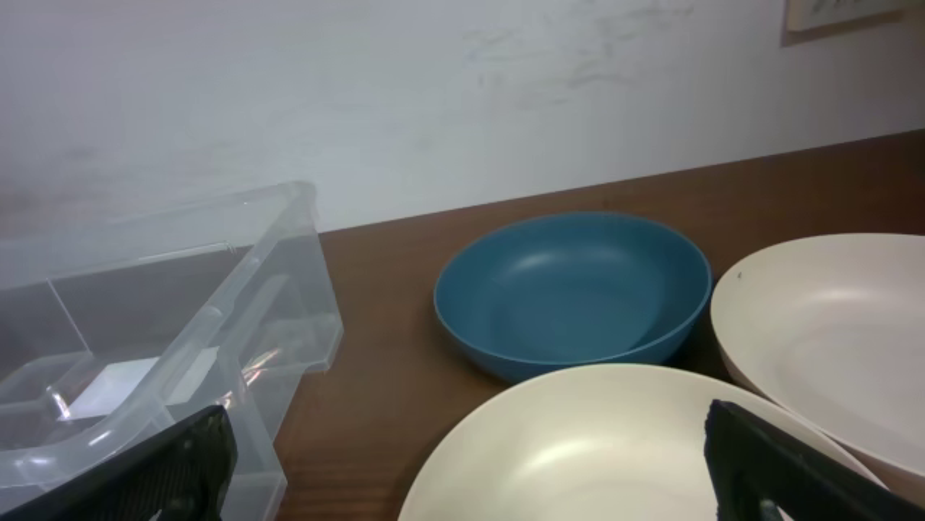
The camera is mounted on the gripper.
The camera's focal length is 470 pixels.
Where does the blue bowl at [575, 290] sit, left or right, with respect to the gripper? Right
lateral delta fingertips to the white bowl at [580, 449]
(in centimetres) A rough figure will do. Right 7 centimetres
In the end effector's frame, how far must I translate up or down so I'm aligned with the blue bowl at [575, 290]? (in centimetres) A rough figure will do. Down 13 centimetres
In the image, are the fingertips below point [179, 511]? No
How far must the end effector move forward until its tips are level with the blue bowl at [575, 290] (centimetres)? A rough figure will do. 29 centimetres
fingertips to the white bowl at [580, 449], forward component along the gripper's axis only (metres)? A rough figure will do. 0.13 metres
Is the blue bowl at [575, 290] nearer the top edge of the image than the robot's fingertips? Yes
